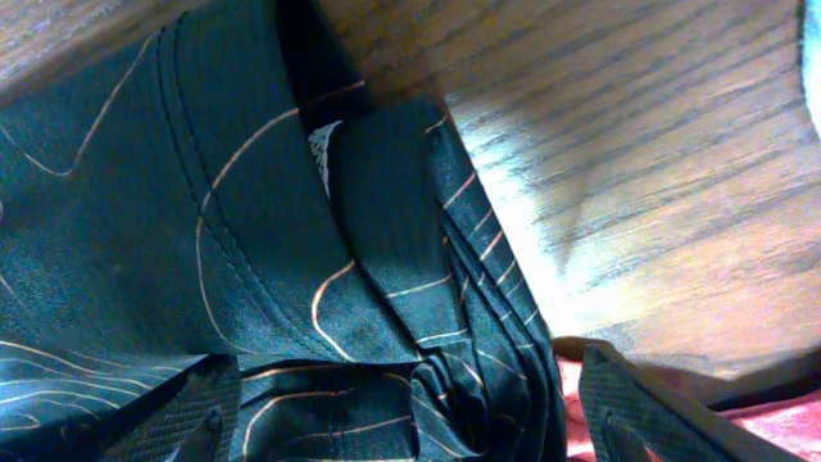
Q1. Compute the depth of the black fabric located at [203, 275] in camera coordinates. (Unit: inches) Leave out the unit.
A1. 2.8

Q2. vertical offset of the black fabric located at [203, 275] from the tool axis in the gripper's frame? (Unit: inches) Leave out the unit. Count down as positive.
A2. -1.3

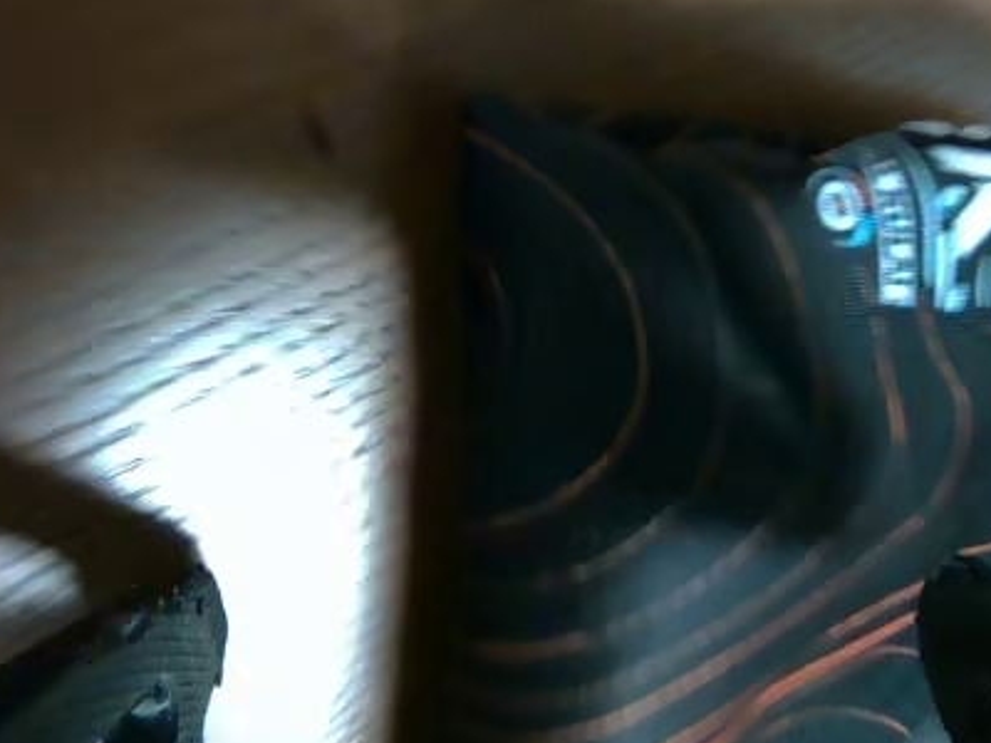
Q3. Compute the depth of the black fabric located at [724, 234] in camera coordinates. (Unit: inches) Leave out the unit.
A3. 3.5

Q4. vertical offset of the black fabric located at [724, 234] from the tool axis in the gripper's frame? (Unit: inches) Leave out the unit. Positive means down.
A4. -1.6

